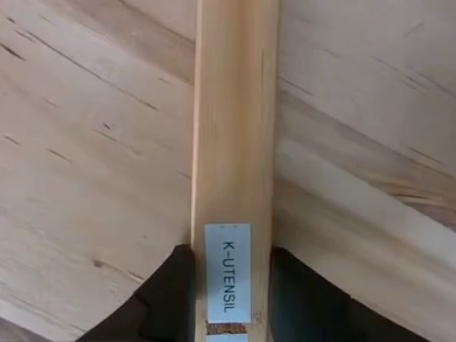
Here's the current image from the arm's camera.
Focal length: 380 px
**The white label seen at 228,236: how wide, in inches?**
0.4 inches

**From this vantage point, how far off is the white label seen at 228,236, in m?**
0.091 meters

